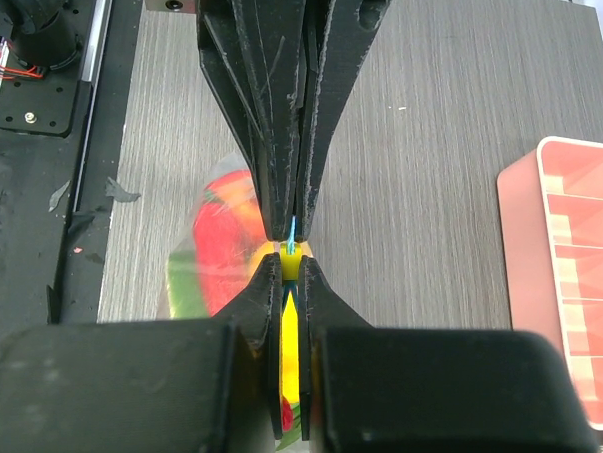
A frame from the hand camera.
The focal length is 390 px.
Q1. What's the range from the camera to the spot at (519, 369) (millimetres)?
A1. 32 mm

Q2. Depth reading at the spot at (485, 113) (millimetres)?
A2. 538 mm

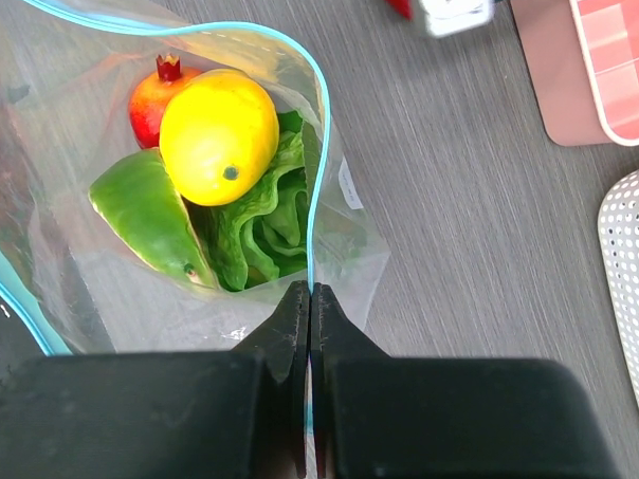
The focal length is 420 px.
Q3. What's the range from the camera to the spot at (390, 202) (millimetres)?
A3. 393 mm

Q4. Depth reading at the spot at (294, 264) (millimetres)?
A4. 226 mm

